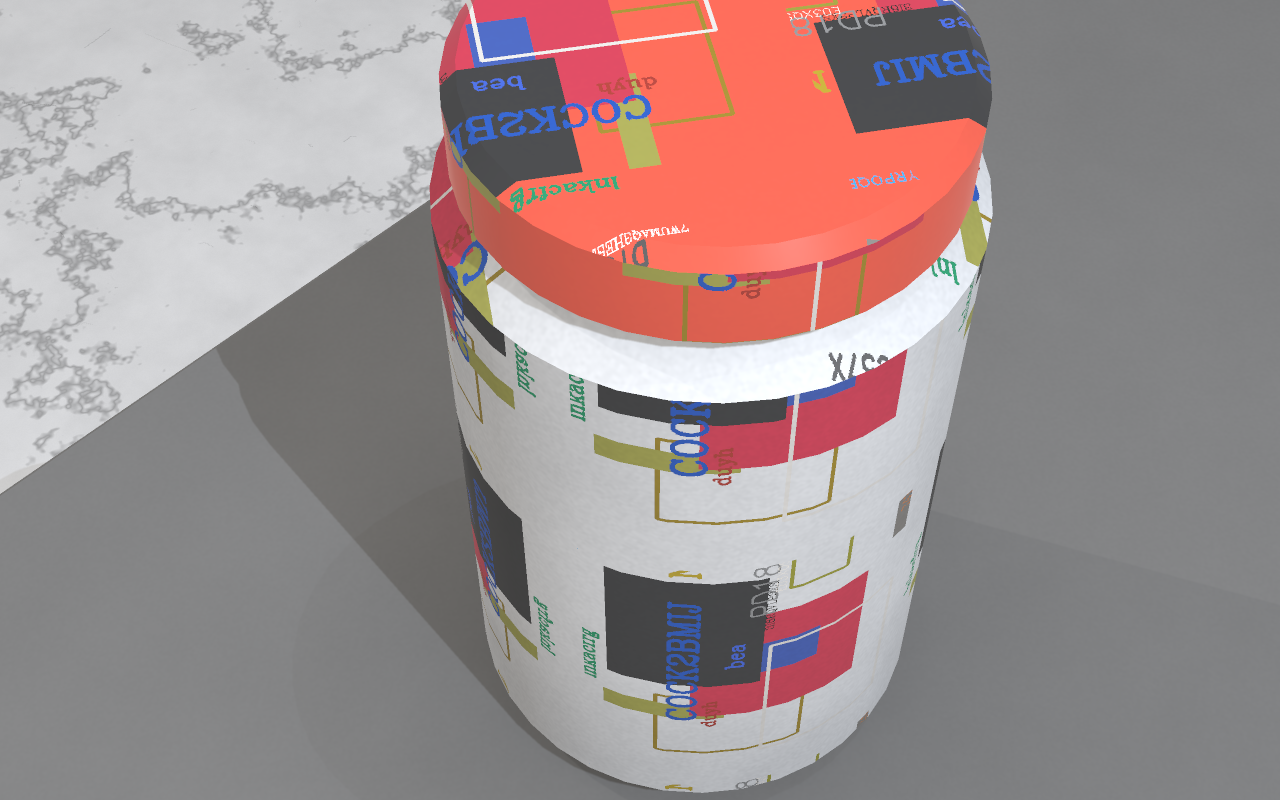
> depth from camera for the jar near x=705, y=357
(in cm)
Around 20.0 cm.
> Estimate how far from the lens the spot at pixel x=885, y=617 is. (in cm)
About 25.9 cm.
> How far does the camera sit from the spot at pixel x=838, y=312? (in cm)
Somewhere near 19.7 cm.
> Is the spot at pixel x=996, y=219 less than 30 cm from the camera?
no
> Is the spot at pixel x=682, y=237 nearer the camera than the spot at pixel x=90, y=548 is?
yes
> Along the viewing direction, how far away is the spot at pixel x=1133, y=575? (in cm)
It's roughly 30.6 cm from the lens.
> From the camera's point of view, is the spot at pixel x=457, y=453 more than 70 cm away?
no
